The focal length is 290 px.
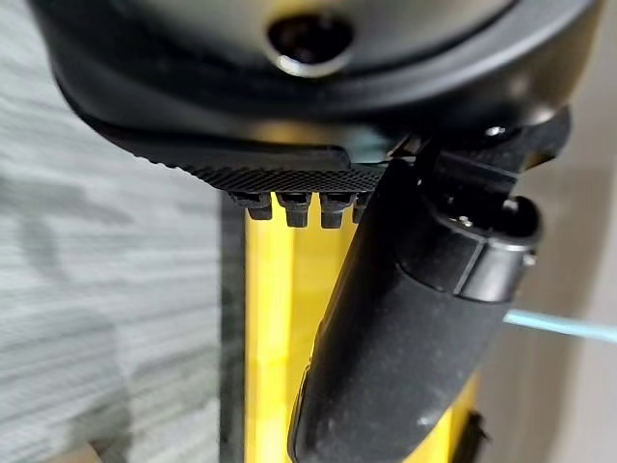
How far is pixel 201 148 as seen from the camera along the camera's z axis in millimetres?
62

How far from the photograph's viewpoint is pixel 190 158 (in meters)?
0.07

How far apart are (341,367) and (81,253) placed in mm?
648

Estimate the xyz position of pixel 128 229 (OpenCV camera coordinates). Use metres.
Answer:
(-0.394, -0.031, 0.594)

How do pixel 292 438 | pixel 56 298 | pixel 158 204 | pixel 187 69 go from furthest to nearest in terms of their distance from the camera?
pixel 158 204 → pixel 56 298 → pixel 292 438 → pixel 187 69

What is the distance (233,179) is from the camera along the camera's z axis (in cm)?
9.1

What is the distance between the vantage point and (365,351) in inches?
2.60

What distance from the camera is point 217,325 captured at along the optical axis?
30.61 inches

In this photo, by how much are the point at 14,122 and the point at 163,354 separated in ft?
1.68

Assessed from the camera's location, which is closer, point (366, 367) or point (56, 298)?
point (366, 367)

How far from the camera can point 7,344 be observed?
0.47 meters

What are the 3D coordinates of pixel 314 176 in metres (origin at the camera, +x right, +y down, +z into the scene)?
(-0.002, -0.019, 0.083)

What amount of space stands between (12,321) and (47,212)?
0.613 ft

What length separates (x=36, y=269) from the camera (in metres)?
0.49

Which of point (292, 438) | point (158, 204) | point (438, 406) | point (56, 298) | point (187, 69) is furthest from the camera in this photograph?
point (158, 204)

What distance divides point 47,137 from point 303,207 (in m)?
0.58

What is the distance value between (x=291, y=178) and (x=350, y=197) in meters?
0.05

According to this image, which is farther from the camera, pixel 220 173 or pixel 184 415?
pixel 184 415

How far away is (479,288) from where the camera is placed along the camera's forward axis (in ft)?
0.18

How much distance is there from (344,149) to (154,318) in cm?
72.4

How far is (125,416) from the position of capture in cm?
62.4

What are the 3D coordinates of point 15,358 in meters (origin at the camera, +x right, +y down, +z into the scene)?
(-0.514, 0.190, 0.482)

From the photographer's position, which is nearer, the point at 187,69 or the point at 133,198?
the point at 187,69
